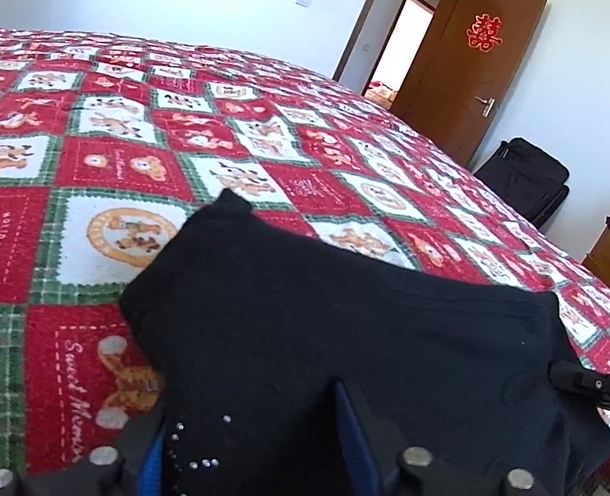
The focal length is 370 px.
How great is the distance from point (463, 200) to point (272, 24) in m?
2.083

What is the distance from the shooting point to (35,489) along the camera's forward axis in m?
0.049

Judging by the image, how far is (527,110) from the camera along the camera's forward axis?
212.3cm

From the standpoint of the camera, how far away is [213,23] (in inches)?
76.08

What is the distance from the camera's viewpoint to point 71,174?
0.648 ft

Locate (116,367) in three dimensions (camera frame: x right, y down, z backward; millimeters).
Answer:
(-67, 42, -113)

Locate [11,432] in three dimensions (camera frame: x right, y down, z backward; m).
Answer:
(-0.090, 0.055, -0.074)

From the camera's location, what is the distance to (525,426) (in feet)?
0.534

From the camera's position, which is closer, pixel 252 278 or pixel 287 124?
pixel 252 278

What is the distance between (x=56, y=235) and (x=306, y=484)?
0.514 feet

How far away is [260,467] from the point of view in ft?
0.317

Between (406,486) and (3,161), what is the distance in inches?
10.90

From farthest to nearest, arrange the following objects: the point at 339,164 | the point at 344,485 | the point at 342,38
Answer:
the point at 342,38
the point at 339,164
the point at 344,485

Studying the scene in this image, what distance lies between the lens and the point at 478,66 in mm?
2309

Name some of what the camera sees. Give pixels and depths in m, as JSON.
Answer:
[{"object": "brown door", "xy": [474, 67], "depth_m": 2.345}, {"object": "black suitcase", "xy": [527, 174], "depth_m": 2.044}]

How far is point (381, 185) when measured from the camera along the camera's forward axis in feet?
1.402

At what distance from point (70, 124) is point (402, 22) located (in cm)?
493.5
